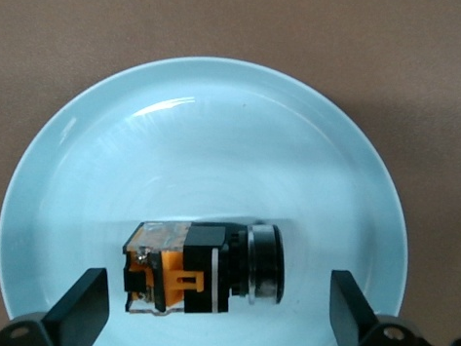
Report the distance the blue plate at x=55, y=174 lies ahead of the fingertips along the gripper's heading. Measured along the approach axis, the fingertips are short of the blue plate at x=55, y=174 by 1.4 cm.
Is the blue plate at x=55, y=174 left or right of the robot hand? The lateral correction needed for the blue plate at x=55, y=174 is to the left.
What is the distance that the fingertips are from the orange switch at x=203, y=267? Right now, the orange switch at x=203, y=267 is 1.8 cm from the gripper tips.
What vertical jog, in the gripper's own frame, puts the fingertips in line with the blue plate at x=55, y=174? In gripper coordinates, the vertical correction needed to align with the blue plate at x=55, y=174 is 4.9 cm up.
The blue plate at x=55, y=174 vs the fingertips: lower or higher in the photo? In the photo, the blue plate at x=55, y=174 appears higher than the fingertips.
